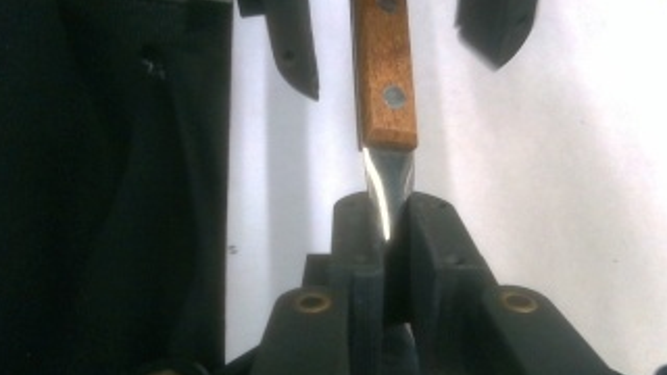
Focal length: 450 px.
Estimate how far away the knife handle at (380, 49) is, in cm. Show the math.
Real span ≈ 1.1 cm
Opposite edges: (356, 51), (410, 48)
Span in pixels = √((410 - 356)² + (51 - 48)²) = 54 px
Distance from the camera = focal length · real span / span in pixels = 450 · 1.1 / 54 = 9.2 cm
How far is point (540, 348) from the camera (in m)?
0.058
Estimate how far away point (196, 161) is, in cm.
19.0
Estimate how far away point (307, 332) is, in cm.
6.0
